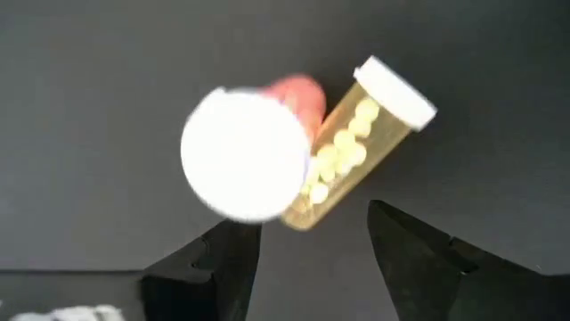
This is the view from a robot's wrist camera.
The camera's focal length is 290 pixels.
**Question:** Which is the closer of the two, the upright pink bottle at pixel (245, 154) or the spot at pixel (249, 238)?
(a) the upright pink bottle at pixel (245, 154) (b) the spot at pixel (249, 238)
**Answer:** a

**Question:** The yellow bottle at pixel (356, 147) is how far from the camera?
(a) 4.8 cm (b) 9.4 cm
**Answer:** b

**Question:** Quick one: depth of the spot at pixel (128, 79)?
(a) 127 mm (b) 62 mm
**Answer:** a

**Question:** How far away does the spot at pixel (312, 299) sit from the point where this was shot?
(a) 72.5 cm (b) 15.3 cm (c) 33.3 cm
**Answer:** b

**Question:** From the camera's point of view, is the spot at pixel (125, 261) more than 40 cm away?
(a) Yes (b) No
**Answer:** b

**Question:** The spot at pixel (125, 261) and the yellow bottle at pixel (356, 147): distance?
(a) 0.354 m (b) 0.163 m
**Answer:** b

